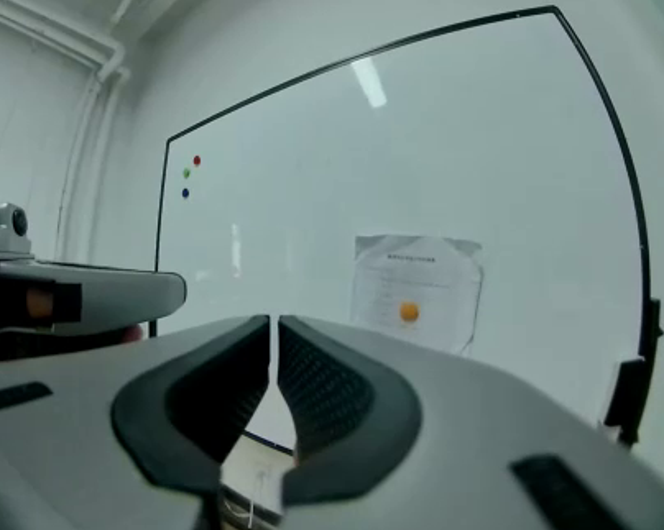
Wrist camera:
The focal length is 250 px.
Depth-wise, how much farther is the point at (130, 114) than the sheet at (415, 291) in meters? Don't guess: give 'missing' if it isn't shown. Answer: 0.879
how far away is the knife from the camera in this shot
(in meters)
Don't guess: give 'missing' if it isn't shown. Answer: missing
